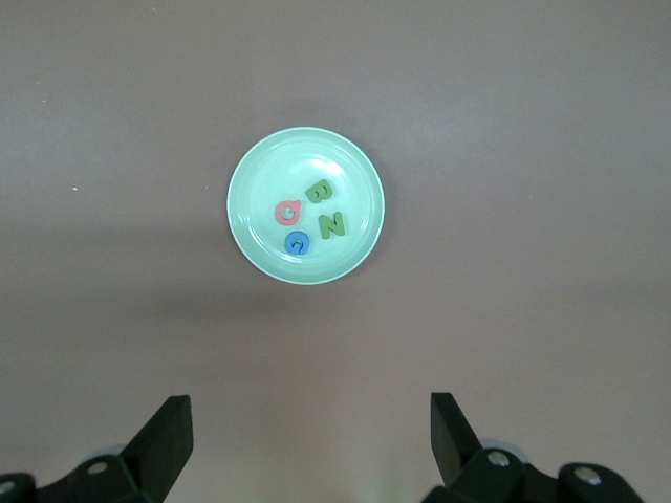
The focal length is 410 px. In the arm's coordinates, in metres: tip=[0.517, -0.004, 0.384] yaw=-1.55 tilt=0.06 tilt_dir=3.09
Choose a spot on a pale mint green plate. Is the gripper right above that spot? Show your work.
Pale mint green plate: at (308, 240)
Spot straight below the gripper: (328, 247)
Gap right in the image ~ -0.025 m
Gap up in the image ~ 0.010 m
Image right, in the arm's axes = (cos(yaw), sin(yaw)) = (cos(-1.55), sin(-1.55)) = (0.021, -1.000)
Image up, in the arm's axes = (-sin(yaw), cos(yaw)) = (1.000, 0.021)
Move = gap right * image right + gap up * image up = -0.025 * (0.021, -1.000) + 0.010 * (1.000, 0.021) = (0.009, 0.025) m
Goal = tip + move = (0.517, -0.004) + (0.009, 0.025) = (0.526, 0.021) m
Length of the move = sqrt(0.009**2 + 0.025**2) = 0.027 m
Lined up (within 0.02 m)? 0.027 >= 0.02, so no
